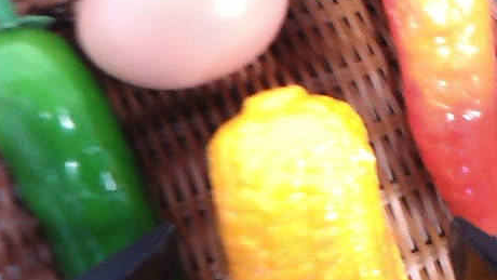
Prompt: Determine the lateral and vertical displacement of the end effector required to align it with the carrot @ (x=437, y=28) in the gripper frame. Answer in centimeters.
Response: 3cm to the right / 5cm up.

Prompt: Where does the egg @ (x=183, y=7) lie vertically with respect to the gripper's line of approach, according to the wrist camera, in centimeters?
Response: 5cm up.

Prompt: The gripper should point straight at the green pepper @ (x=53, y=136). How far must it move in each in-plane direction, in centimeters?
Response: 7cm to the left / 2cm up.

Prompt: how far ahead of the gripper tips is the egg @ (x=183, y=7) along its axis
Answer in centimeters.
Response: ~3cm.

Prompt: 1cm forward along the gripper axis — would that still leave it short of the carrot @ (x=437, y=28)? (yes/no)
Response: Yes.

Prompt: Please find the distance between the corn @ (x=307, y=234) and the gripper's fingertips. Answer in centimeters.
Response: ~1cm.

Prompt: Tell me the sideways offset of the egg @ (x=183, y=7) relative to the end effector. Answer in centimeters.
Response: 4cm to the left.

